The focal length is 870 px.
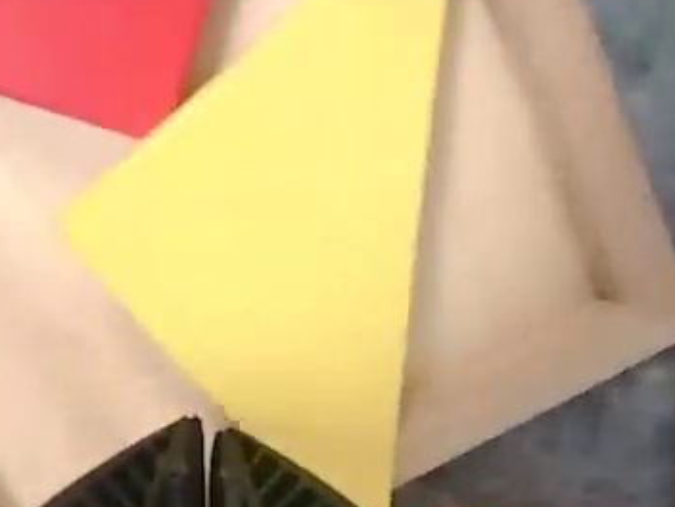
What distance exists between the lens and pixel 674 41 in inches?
5.70

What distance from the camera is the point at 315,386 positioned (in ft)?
0.455

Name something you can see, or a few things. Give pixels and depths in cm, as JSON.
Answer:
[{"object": "yellow triangle", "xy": [294, 219], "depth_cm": 13.3}, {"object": "tray", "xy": [601, 302], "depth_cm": 14.7}]

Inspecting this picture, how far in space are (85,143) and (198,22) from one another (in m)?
0.025

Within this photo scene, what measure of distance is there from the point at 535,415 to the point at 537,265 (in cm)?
2.8

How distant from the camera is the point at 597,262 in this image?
0.144m

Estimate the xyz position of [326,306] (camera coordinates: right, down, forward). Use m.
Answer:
(-0.002, 0.008, 0.136)

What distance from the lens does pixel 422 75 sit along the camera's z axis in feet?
0.432

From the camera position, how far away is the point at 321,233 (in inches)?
5.27

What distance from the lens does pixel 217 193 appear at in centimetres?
13.0

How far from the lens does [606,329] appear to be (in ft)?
0.487

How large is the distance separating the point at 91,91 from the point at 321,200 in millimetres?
37

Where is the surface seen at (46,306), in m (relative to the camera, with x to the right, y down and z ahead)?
(-0.045, 0.008, 0.132)

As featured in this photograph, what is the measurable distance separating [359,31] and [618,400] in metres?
0.078

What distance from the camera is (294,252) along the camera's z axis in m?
0.134
